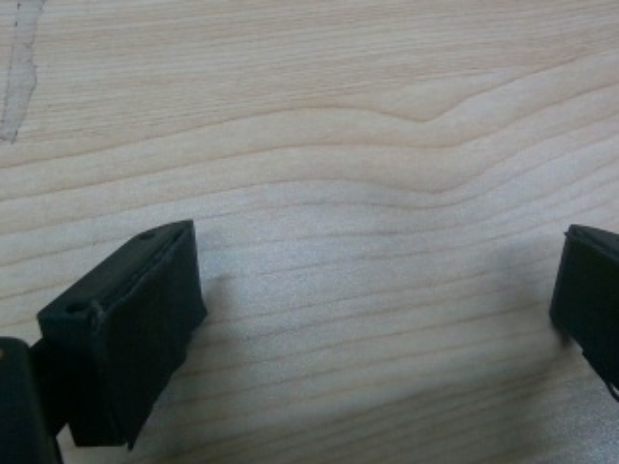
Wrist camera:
**Looking at this photo, what's the depth of pixel (447, 298)? Tell me briefly.**
Approximately 0.119 m.

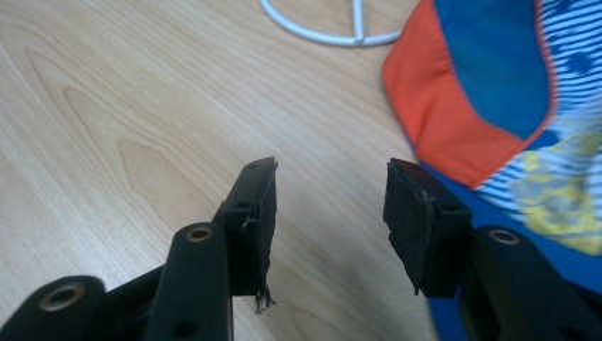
**Looking at this photo, what's the depth of pixel (464, 26)? Tell me briefly.**
Approximately 0.159 m.

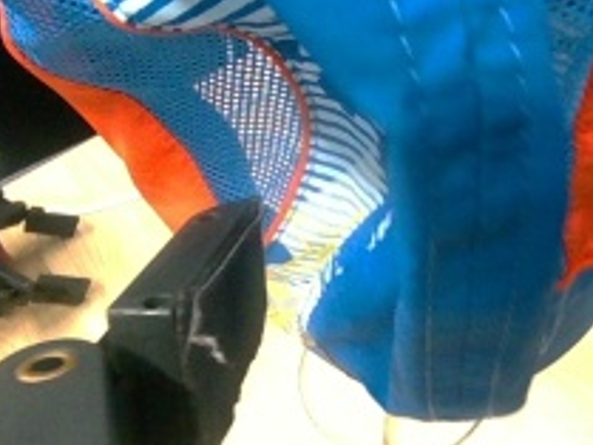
**Looking at this photo, what's the depth of pixel (95, 208)? Tell me briefly.**
Approximately 0.611 m.

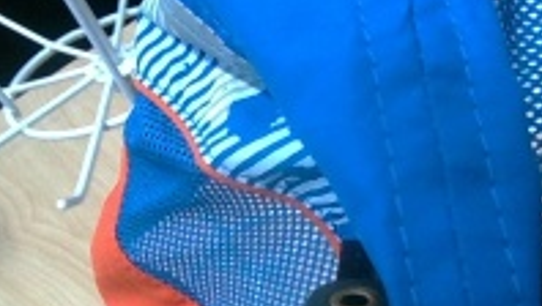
**Looking at this photo, what's the depth of pixel (88, 198)? Tell me briefly.**
Approximately 0.555 m.

